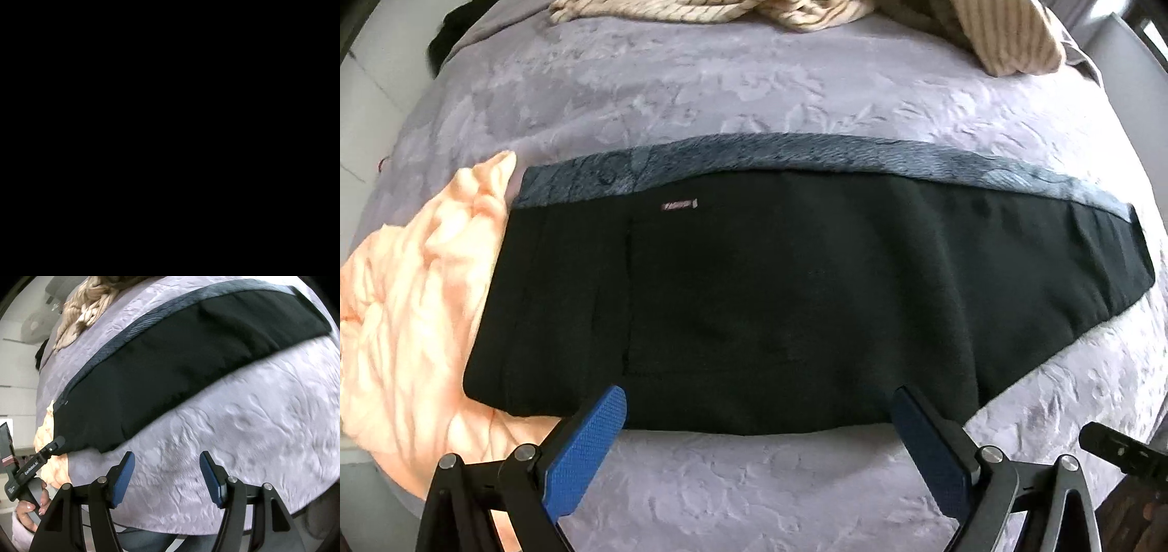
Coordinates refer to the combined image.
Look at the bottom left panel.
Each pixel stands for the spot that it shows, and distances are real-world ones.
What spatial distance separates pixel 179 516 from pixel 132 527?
0.13 metres

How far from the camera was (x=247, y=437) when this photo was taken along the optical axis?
121mm

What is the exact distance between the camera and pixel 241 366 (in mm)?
123

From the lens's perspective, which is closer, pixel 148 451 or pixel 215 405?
pixel 215 405

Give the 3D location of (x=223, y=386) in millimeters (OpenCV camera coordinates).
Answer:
(65, -41, 139)

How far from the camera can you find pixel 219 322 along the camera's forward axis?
13.1 cm

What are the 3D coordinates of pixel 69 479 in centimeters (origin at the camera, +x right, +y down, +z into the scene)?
(-31.1, 18.6, 30.2)

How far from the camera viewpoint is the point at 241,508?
0.05 m

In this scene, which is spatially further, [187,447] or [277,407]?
[187,447]

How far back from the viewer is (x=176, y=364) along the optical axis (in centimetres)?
16.0

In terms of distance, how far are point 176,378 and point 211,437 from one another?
83 millimetres

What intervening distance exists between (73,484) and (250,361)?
50.9cm

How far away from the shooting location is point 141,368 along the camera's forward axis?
0.611 feet

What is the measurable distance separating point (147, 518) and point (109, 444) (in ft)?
0.50

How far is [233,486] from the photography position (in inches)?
2.52

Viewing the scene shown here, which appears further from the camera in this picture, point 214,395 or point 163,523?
point 163,523

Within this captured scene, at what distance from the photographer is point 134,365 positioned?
0.631ft
